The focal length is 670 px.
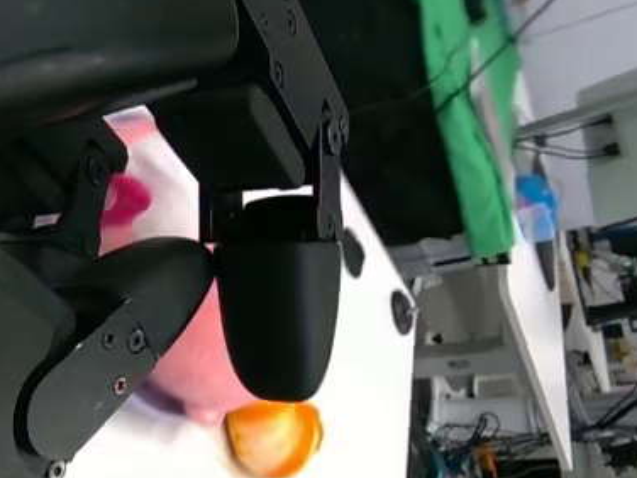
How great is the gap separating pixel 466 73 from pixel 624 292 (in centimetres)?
179.2

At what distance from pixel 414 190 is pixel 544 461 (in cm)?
176.5

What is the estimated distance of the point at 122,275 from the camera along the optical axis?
0.12 m

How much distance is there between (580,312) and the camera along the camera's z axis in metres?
2.73

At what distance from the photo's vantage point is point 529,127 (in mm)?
1565

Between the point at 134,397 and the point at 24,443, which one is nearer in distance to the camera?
the point at 24,443

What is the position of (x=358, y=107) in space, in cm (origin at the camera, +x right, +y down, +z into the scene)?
(5.7, -19.5, 100.5)

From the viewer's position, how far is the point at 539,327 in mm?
1404

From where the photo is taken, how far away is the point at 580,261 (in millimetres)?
2703

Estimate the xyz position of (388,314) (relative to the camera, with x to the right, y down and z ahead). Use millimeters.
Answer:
(83, 91, 822)

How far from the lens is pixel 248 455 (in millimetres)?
464

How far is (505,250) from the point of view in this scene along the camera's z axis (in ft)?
3.63

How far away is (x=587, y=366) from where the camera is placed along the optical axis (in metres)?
2.78

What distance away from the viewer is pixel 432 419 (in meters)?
2.54

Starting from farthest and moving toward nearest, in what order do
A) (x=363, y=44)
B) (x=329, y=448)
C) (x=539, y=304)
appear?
(x=539, y=304) > (x=363, y=44) > (x=329, y=448)

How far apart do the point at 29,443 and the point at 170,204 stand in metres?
0.38

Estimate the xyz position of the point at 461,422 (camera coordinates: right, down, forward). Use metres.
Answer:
(0.513, 0.667, 2.497)

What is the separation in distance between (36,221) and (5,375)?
0.165 ft

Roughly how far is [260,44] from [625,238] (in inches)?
102.04

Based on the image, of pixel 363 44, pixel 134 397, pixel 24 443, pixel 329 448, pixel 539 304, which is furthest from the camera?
pixel 539 304

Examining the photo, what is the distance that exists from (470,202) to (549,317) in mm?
578

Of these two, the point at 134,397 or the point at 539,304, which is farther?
the point at 539,304

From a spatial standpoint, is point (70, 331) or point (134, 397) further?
point (134, 397)
